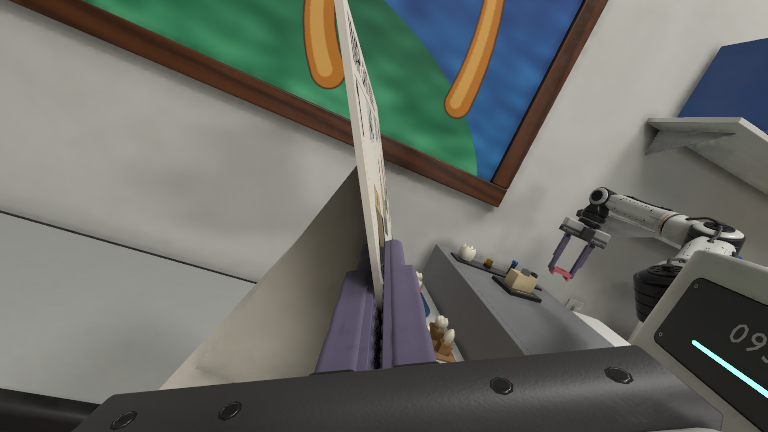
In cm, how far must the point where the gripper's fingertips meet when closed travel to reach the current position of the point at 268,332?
10.8

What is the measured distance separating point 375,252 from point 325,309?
0.119 meters

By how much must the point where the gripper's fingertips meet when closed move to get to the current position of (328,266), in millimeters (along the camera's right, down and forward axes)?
(-39, 8, 12)

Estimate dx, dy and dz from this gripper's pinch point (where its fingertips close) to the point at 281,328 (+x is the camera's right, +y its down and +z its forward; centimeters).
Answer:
(-7.7, 5.6, 2.4)

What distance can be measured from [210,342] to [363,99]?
0.809 ft

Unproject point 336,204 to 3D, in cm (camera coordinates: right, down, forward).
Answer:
(-3.2, -0.8, 20.8)

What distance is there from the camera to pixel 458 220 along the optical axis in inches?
46.52

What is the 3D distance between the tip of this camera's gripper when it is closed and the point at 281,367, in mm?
124

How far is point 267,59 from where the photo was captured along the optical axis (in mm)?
908

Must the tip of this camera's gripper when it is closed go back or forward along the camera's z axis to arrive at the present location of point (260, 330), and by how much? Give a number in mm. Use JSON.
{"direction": "forward", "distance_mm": 24}

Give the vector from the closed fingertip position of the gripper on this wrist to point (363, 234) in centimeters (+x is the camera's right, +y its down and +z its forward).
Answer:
(-1.4, -1.5, 0.6)

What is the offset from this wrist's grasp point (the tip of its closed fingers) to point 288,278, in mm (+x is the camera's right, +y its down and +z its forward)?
(-69, 17, 14)

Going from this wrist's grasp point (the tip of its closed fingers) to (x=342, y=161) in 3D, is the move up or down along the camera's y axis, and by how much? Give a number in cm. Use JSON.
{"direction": "up", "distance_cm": 21.5}

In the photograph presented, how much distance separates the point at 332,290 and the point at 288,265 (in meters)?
0.036

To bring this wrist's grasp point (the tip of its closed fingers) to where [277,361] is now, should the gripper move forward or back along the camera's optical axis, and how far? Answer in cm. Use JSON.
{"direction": "forward", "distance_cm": 3.1}

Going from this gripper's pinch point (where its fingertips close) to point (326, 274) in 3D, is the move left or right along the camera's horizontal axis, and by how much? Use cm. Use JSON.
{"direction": "left", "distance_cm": 4.1}

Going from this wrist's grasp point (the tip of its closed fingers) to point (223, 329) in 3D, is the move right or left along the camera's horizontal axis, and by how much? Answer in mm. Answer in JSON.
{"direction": "left", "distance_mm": 150}

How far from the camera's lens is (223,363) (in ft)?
0.781

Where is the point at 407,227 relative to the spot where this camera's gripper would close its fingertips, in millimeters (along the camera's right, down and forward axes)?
(89, 15, 952)

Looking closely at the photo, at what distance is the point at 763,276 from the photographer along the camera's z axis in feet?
0.999
